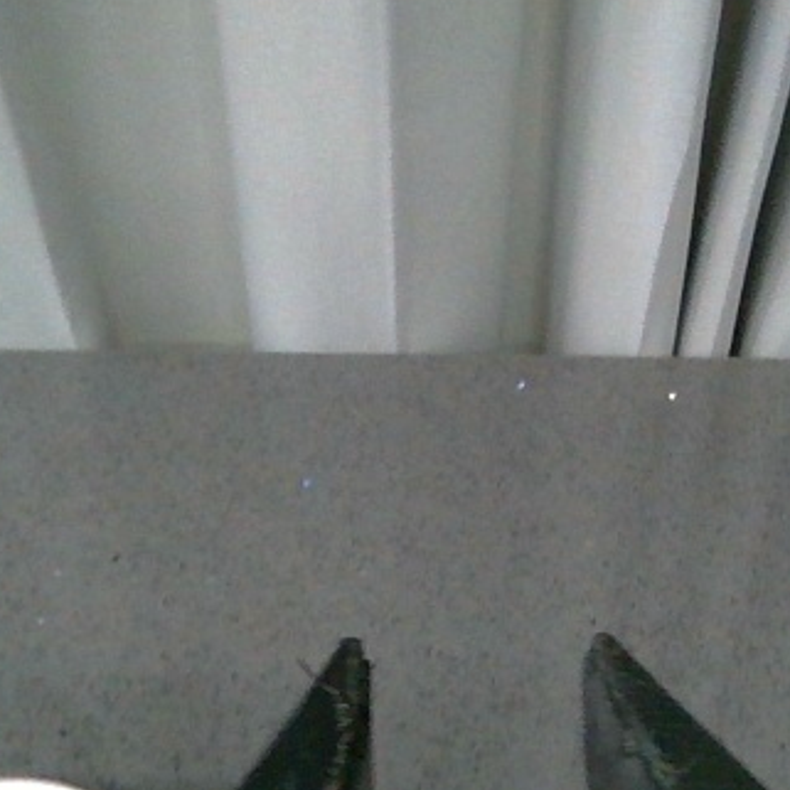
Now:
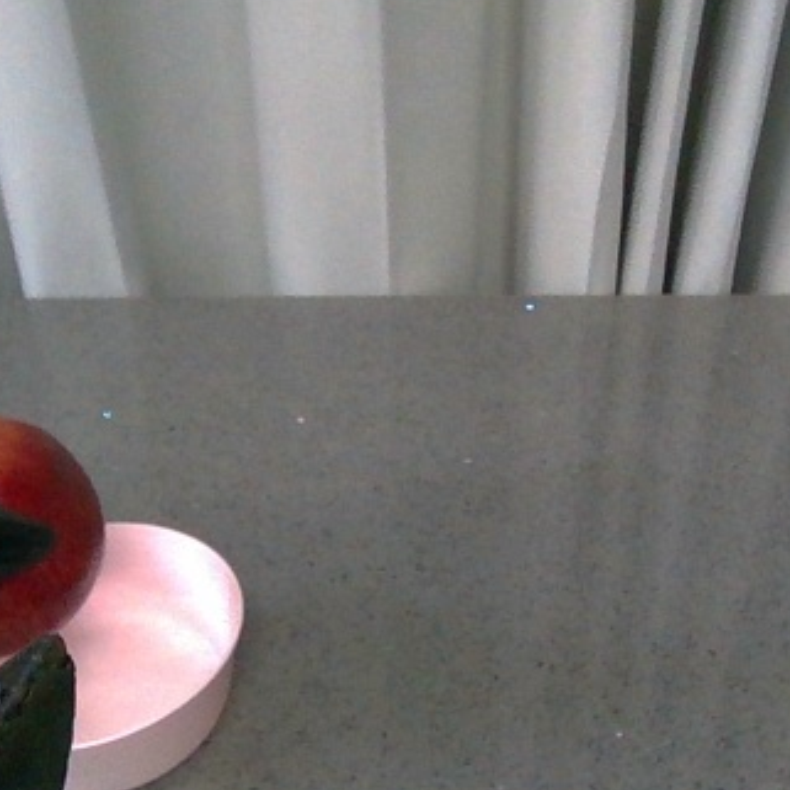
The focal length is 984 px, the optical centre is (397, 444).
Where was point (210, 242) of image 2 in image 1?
[178, 284]
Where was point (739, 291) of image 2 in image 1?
out of view
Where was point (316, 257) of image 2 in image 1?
[306, 307]
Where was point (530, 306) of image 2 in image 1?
[569, 372]
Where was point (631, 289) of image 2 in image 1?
[692, 351]
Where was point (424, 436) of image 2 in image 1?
[437, 577]
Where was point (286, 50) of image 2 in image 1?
[268, 58]
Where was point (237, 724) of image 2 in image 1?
out of view
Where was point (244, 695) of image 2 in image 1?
out of view
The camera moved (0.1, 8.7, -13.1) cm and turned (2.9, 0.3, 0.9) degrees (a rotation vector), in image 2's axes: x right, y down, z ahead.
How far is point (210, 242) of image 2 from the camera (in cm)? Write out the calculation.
In image 1: (178, 284)
Lens distortion: small
Corrected for the turn = (178, 284) rotated by (-2.9, -0.3, -0.9) degrees = (172, 338)
Shift in y = 338 - 242 = 96 px
Pixels from centre = 338 - 444 = -106 px
Depth = (focal length · move down - pixels from centre · move ahead) / shift = (984 · 8.7 - (-106) · (-13.1)) / 96 = (8560.8 - 1388.6) / 96 = 7172.2 / 96 = 74.7 cm
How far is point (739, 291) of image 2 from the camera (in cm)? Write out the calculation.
In image 1: out of view, so can't triangulate
Estimated depth ≈ 74.1 cm
